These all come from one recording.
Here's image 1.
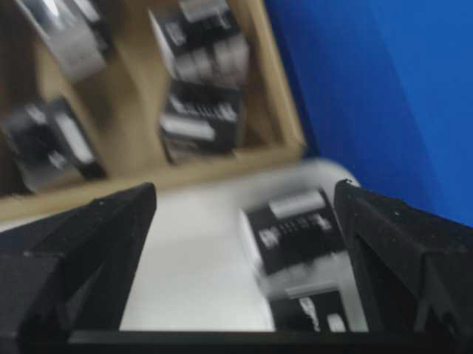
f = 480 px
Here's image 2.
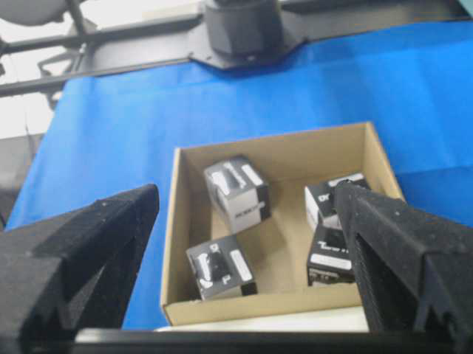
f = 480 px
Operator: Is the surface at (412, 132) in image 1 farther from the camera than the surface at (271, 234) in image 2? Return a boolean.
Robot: False
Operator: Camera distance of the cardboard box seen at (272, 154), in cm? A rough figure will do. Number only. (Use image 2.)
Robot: 55
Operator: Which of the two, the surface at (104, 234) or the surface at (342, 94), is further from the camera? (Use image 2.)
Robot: surface at (342, 94)
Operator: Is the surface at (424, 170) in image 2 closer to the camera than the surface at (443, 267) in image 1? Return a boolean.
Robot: False
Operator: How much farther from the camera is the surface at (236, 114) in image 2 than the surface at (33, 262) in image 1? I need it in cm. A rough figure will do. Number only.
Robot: 60
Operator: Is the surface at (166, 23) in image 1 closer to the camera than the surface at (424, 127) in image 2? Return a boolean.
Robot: True
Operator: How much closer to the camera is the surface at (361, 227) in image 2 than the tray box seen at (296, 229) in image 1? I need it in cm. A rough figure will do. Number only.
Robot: 19
